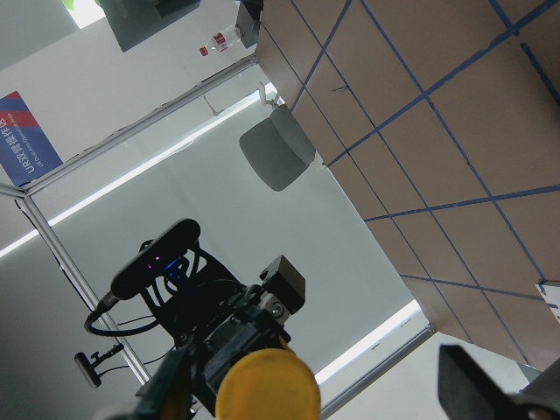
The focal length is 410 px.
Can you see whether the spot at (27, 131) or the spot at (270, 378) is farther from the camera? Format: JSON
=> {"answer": "spot at (27, 131)"}
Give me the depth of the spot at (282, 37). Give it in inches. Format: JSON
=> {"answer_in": 44.7}
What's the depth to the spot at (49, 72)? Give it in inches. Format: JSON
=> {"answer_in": 106.2}
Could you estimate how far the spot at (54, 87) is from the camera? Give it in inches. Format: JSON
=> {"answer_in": 106.2}
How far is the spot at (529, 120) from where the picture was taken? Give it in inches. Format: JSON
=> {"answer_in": 24.0}
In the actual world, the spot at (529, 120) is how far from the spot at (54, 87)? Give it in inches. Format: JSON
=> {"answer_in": 113.9}
